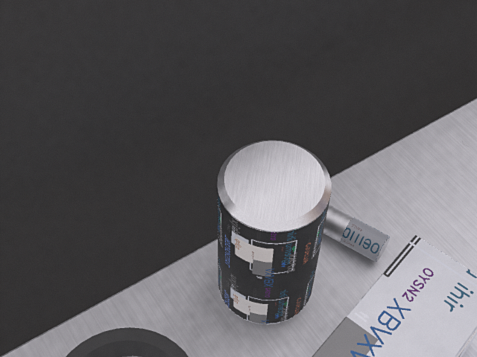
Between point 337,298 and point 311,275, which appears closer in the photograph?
point 311,275

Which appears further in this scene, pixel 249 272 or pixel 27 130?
pixel 27 130

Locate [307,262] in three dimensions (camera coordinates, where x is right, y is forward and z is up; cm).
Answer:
(4.2, 45.0, -5.1)

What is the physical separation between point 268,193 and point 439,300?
120 mm

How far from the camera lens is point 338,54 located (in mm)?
699

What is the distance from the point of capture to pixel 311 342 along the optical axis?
49.4cm

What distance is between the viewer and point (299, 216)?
40.9cm

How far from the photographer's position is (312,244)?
0.44m

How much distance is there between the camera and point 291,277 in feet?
1.48

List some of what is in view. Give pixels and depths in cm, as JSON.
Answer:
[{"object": "can", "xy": [270, 229], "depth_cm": 40.7}]

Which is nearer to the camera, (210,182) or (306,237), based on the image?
(306,237)

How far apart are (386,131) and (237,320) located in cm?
43.2

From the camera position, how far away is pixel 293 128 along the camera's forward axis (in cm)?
74.4

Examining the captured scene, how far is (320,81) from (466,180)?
0.628ft

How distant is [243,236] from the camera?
1.379ft

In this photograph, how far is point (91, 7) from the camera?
490 millimetres

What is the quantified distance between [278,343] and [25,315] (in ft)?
1.02

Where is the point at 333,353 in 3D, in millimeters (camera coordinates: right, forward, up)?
(53, 413, -98)
